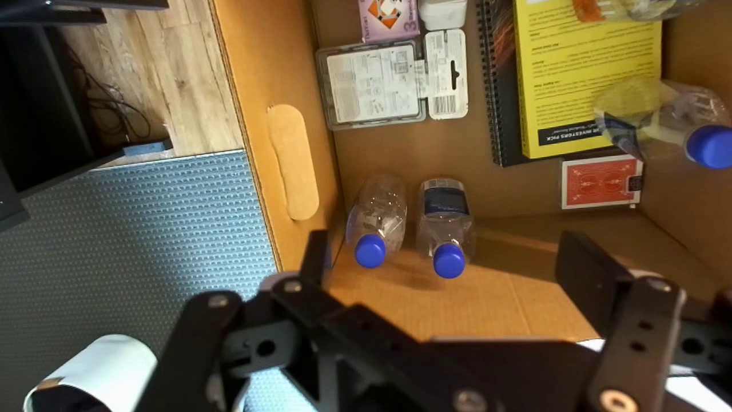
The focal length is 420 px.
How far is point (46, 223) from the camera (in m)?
1.669
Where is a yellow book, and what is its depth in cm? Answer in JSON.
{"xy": [578, 56], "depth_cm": 44.9}
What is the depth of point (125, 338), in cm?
185.7
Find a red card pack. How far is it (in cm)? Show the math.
Pixel: (601, 179)
Endpoints: (600, 157), (604, 205)
Size in the image = √((604 − 600)² + (205 − 157)²) = 48 px
Real size ≈ 6.3 cm
Distance = focal length × real size ÷ size in the image = 420 × 6.3 ÷ 48 = 55.1 cm
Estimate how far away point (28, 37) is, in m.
1.297
